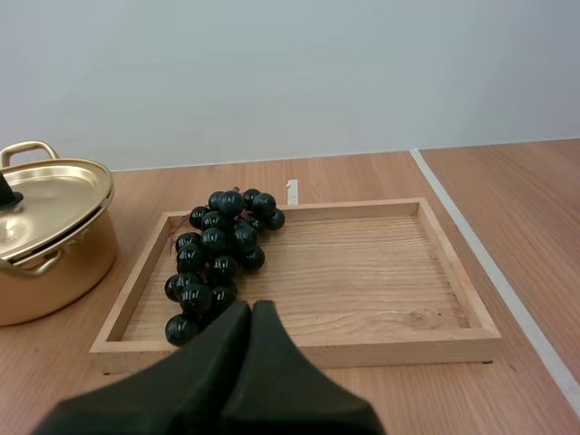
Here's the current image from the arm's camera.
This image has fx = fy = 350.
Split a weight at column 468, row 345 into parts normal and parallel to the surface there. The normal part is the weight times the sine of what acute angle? around 6 degrees
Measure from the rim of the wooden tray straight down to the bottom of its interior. around 0.6 in
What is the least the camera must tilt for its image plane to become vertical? around 36 degrees
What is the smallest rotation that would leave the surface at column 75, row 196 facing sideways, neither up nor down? around 83 degrees
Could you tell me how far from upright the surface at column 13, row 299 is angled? around 12 degrees
